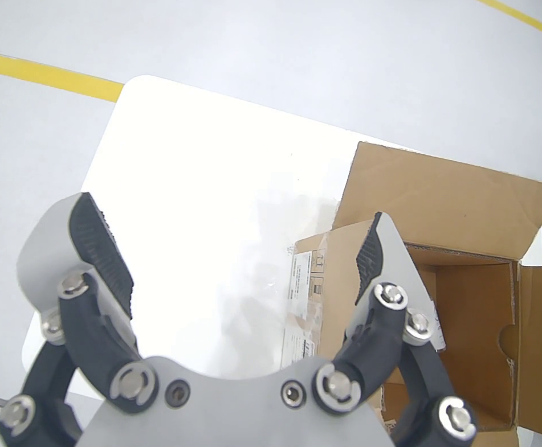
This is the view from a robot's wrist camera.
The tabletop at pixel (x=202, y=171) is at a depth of 0.513 metres.
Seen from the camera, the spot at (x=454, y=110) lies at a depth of 1.535 metres.
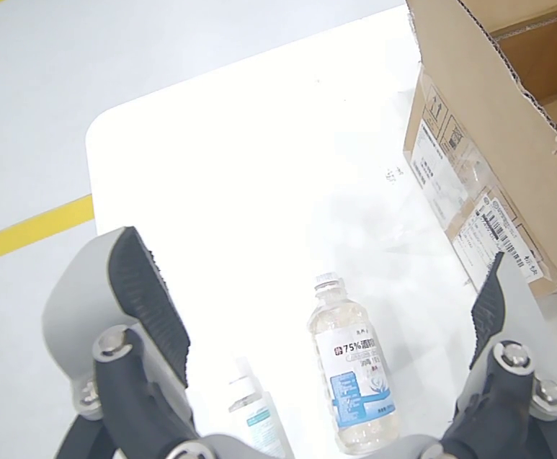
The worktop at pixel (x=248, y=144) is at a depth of 0.511 metres.
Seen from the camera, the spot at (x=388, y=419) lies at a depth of 0.304 metres.
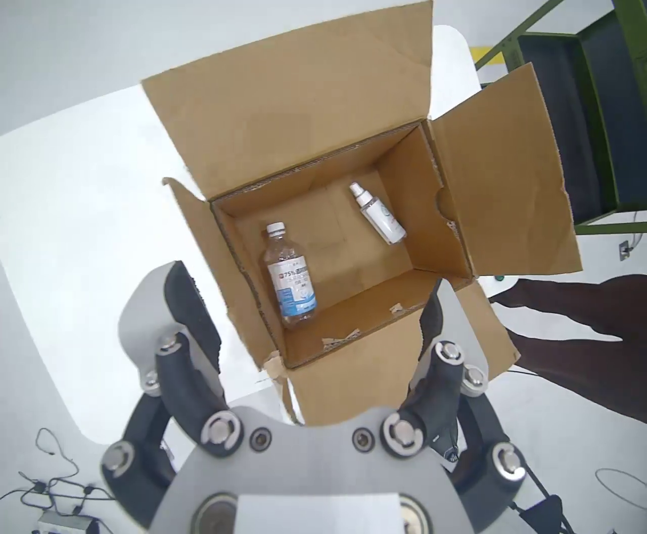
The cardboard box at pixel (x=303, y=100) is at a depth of 0.250 metres.
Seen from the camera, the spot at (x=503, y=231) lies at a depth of 0.290 metres.
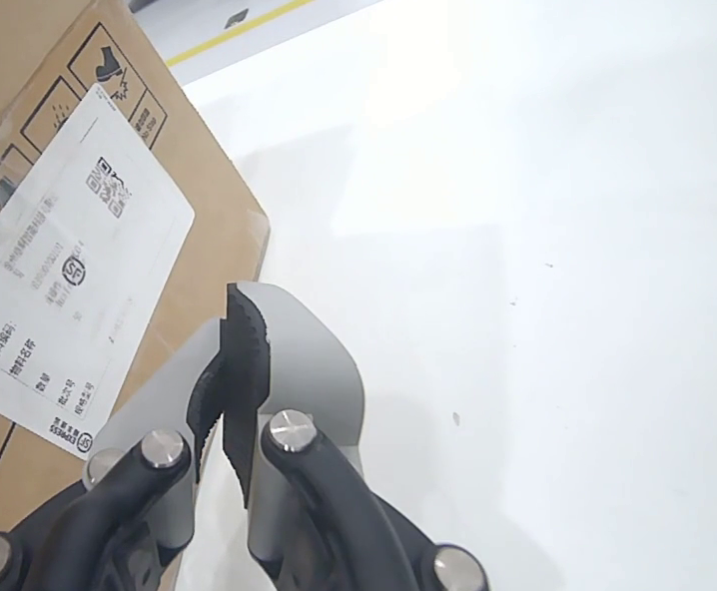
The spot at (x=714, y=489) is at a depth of 0.214 metres.
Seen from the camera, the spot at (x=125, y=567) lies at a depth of 0.065 metres.
